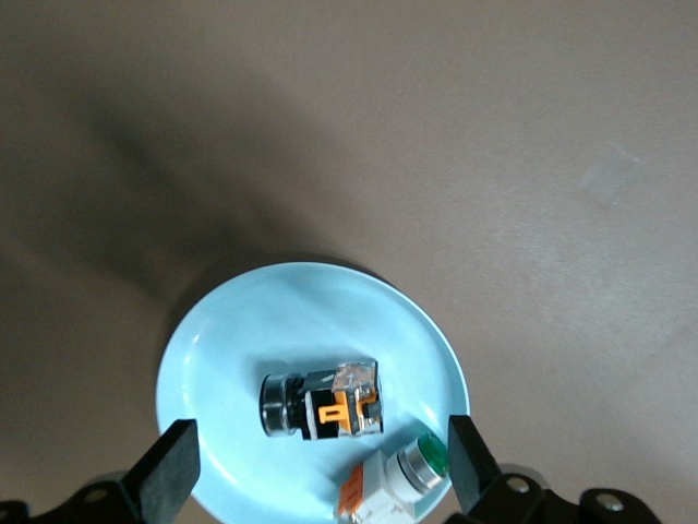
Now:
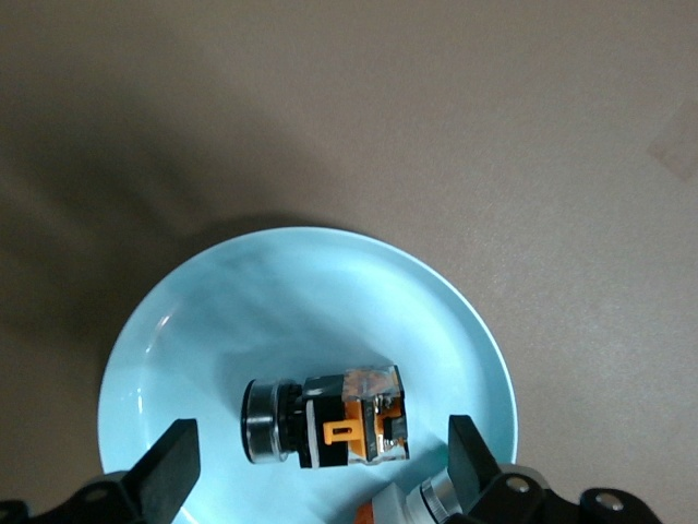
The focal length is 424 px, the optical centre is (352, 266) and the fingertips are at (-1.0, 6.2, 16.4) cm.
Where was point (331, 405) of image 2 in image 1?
[323, 395]
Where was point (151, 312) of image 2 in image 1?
[189, 327]
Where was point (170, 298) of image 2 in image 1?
[203, 316]
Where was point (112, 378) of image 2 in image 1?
[164, 377]
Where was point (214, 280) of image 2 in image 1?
[236, 300]
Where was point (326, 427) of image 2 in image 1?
[321, 410]
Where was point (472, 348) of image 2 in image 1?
[436, 346]
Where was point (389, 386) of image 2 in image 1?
[368, 380]
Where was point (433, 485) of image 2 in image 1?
[406, 451]
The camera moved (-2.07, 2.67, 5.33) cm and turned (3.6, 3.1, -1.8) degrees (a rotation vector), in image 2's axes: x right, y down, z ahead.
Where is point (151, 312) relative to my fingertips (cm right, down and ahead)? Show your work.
Same point in image 1: (189, 327)
Lens distortion: small
Without the rotation = (189, 327) rotated by (-3.6, -3.1, 1.8) degrees = (158, 350)
Shift in y = 350 − 312 = 38 px
Pixels from centre = 350 − 266 = 84 px
Depth = (focal length × move down − pixels from centre × move ahead) ÷ shift = (424 × 2.67 − 84 × 5.33) ÷ 38 = (1132.08 − 447.72) ÷ 38 = 684.36 ÷ 38 = 18.0 cm
Right of the camera = (x − centre x) × depth ÷ focal length = (151 − 352) × 18.0 ÷ 424 = -8.5 cm
Down from the camera = (y − centre y) × depth ÷ focal length = (312 − 266) × 18.0 ÷ 424 = 2.0 cm
Offset = (right, down, depth) − fingertips = (-8.5, 2.0, 18.0) − (-1.0, 6.2, 16.4) = (-7.5, -4.2, 1.6) cm
Between the fingers? no
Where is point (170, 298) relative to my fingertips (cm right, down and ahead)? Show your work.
Same point in image 1: (203, 316)
Lens distortion: small
Without the rotation = (203, 316) rotated by (-3.6, -3.1, 1.8) degrees = (173, 339)
Shift in y = 339 − 298 = 41 px
Pixels from centre = 339 − 266 = 73 px
Depth = (focal length × move down − pixels from centre × move ahead) ÷ shift = (424 × 2.67 − 73 × 5.33) ÷ 41 = (1132.08 − 389.09) ÷ 41 = 742.99 ÷ 41 = 18.1 cm
Right of the camera = (x − centre x) × depth ÷ focal length = (170 − 352) × 18.1 ÷ 424 = -7.8 cm
Down from the camera = (y − centre y) × depth ÷ focal length = (298 − 266) × 18.1 ÷ 424 = 1.4 cm
Offset = (right, down, depth) − fingertips = (-7.8, 1.4, 18.1) − (-1.0, 6.2, 16.4) = (-6.8, -4.8, 1.7) cm
Between the fingers? no
